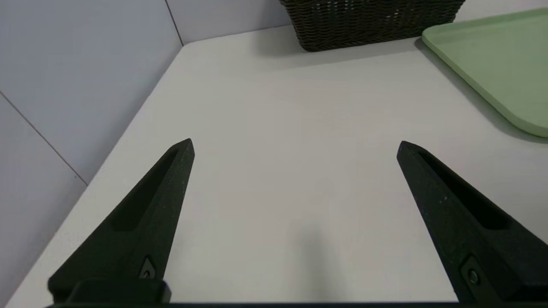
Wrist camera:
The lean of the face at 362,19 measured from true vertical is 21 deg.
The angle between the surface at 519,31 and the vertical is 90 deg.
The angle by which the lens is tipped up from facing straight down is 49 deg.
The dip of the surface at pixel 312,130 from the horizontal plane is 0 deg.
